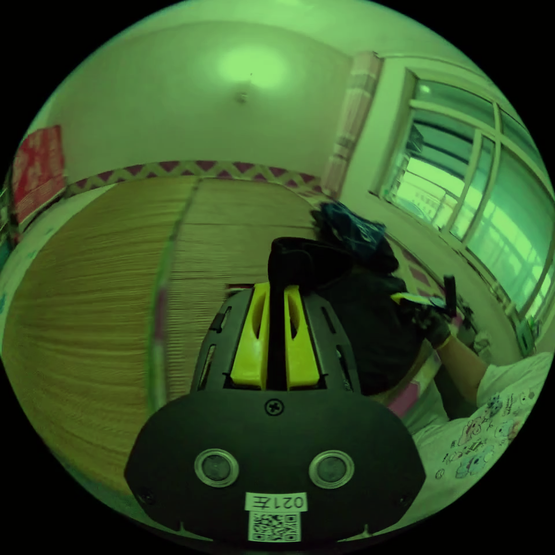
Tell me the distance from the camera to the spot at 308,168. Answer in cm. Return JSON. {"answer_cm": 169.4}
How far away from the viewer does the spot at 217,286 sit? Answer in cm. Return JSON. {"answer_cm": 38.7}
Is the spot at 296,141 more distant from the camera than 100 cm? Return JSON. {"answer": true}
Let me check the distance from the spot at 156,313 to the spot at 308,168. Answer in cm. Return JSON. {"answer_cm": 212.1}
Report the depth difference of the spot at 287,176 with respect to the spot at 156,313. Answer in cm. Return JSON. {"answer_cm": 142.2}
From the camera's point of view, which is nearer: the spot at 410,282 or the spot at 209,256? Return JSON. {"answer": "spot at 209,256"}
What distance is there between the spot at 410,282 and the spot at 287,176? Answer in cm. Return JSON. {"answer_cm": 172.8}
